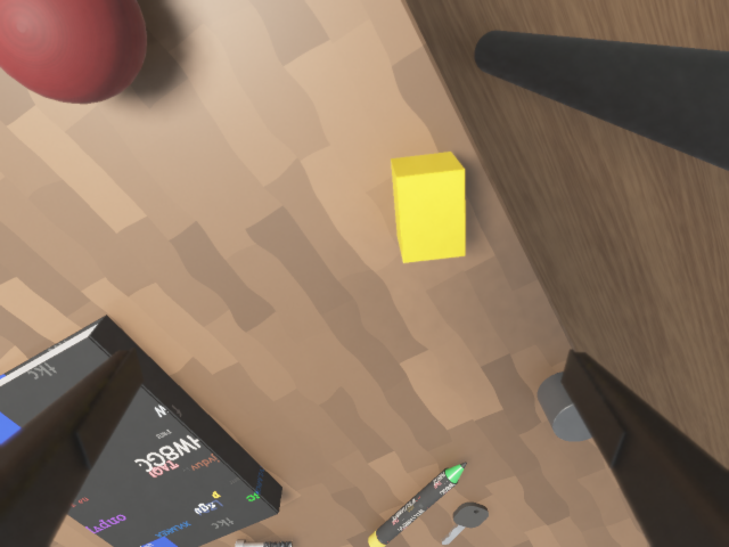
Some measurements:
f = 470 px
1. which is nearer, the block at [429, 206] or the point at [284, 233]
The block at [429, 206]
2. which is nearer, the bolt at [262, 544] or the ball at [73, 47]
The ball
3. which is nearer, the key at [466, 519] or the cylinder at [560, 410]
The cylinder
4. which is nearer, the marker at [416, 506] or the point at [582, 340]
The marker at [416, 506]
